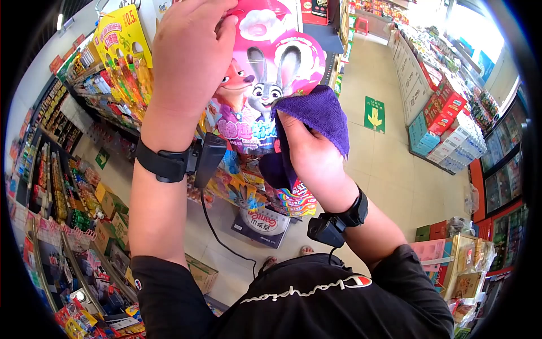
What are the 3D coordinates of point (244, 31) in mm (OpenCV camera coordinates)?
(-29, -144, 149)

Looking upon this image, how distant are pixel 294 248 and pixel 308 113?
4.311 feet

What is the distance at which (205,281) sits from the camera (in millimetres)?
1033

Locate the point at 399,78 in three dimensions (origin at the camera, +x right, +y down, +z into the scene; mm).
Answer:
(2119, -1363, 1991)

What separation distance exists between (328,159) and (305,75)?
0.311ft

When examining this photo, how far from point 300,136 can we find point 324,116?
0.034 metres

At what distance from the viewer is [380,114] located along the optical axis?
1784 millimetres

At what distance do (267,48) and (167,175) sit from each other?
17.1 cm

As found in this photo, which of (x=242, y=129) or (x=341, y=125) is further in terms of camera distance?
(x=242, y=129)

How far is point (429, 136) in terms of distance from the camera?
48.71 inches

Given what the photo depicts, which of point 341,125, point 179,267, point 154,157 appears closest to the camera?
point 154,157

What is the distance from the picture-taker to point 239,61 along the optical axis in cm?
16.6

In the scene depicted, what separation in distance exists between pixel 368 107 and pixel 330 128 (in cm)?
214.9

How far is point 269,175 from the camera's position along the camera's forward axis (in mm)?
307

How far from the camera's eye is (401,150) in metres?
1.548

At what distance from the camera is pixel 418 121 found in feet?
4.623

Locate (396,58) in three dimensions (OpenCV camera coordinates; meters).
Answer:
(2.421, -1.980, 2.187)

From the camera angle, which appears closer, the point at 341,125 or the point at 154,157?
the point at 154,157

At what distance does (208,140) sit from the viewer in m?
0.188

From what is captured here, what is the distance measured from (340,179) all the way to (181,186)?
0.635ft

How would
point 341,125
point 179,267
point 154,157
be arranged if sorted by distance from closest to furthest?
1. point 154,157
2. point 341,125
3. point 179,267

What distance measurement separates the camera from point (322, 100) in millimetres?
172
